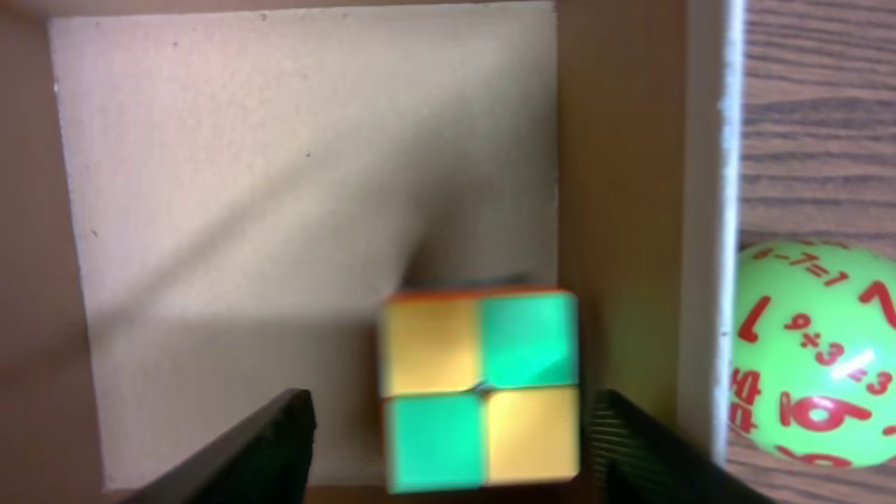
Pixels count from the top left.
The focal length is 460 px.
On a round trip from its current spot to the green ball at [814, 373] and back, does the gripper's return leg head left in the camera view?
yes
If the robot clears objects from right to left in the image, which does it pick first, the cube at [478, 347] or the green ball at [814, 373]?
the green ball
